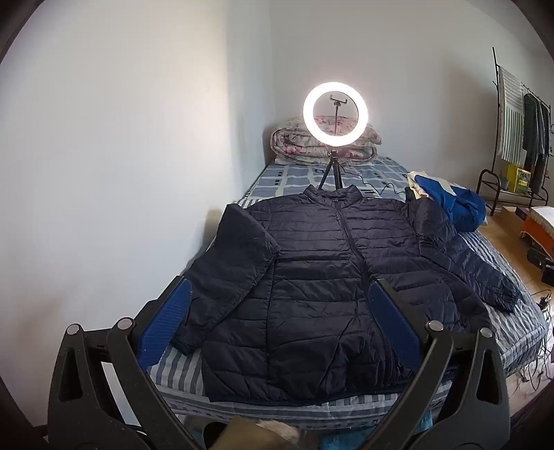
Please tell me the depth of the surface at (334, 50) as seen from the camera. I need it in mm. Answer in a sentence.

The surface at (334, 50) is at a depth of 1384 mm.

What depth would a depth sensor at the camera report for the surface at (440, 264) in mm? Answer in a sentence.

Relative to the camera, the surface at (440, 264) sits at a depth of 408 mm.

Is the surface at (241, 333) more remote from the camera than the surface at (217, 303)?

no

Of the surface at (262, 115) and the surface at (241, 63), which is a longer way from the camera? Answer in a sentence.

Measured from the camera, the farther of the surface at (262, 115) and the surface at (241, 63) is the surface at (262, 115).

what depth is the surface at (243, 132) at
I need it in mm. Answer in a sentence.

Relative to the camera, the surface at (243, 132) sits at a depth of 931 mm.

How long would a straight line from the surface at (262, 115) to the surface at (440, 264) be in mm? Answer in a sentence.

Going straight from the surface at (262, 115) to the surface at (440, 264) covers 1281 mm.

